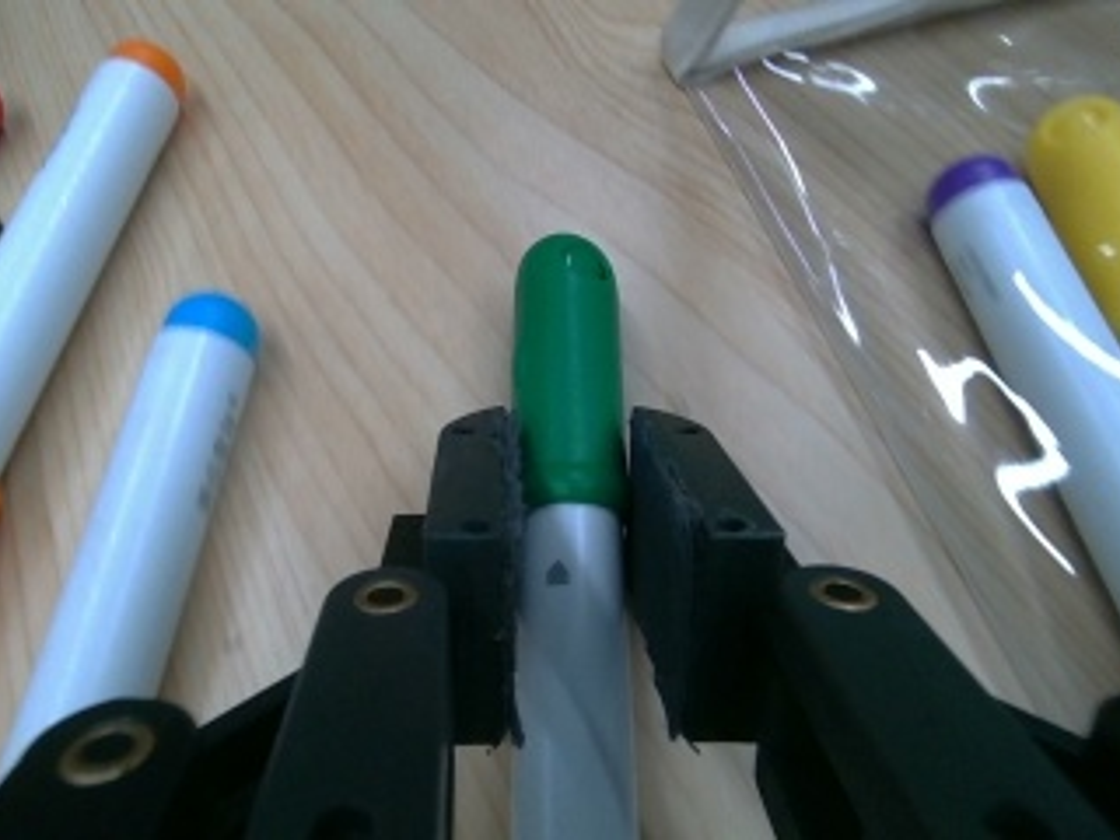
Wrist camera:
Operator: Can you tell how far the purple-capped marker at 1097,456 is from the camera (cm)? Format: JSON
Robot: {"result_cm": 10.9}
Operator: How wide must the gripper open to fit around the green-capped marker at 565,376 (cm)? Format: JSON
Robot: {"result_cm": 1.4}
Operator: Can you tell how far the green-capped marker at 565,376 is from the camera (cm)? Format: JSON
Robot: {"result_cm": 9.4}
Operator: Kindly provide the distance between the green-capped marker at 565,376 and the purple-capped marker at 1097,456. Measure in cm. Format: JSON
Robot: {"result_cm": 8.0}
